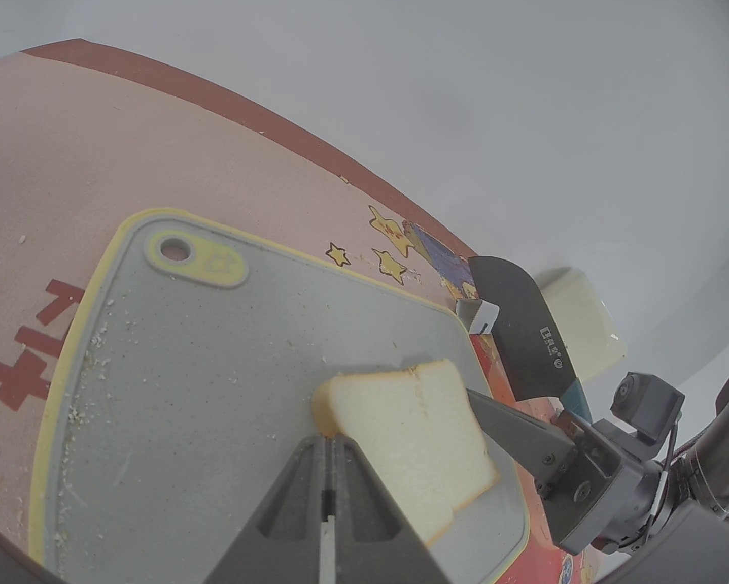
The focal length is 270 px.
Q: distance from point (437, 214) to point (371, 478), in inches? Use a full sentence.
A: The direct distance between point (437, 214) and point (371, 478) works out to 18.0 inches.
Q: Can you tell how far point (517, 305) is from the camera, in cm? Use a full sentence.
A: The depth of point (517, 305) is 25.8 centimeters.
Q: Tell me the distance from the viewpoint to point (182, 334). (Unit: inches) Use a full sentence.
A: Point (182, 334) is at a depth of 3.0 inches.
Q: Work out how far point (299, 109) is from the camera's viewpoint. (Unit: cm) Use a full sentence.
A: The range from the camera to point (299, 109) is 30.9 centimeters.
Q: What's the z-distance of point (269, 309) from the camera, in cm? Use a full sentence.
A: Seen from the camera, point (269, 309) lies at a depth of 11.0 centimeters.
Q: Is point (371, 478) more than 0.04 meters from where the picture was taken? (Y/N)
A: Y
